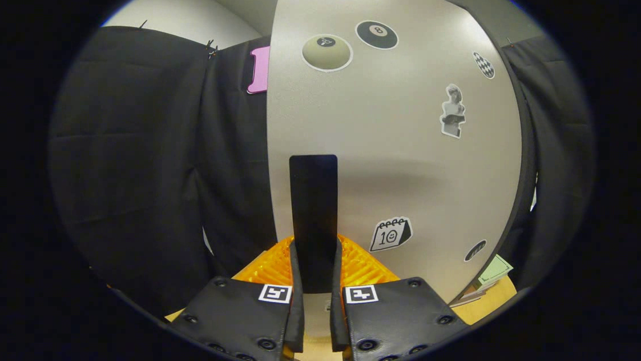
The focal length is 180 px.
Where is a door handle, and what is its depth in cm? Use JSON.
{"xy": [313, 218], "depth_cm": 11.9}
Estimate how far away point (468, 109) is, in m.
0.148
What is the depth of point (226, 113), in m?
0.557
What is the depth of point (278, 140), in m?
0.144
